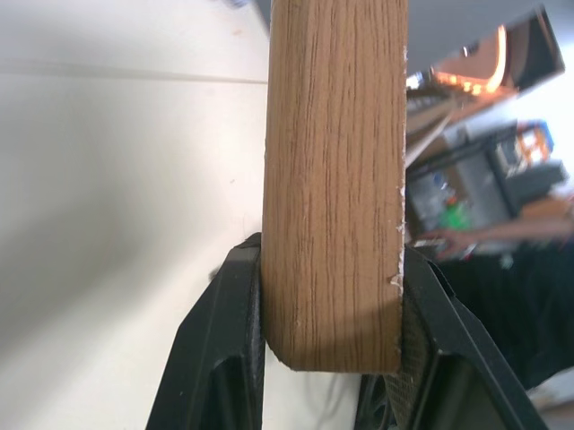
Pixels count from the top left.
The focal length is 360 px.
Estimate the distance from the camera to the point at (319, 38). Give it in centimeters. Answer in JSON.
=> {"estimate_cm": 7.3}
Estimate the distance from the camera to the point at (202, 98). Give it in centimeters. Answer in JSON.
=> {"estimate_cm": 31.5}
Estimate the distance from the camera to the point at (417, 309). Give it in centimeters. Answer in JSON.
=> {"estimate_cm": 6.5}
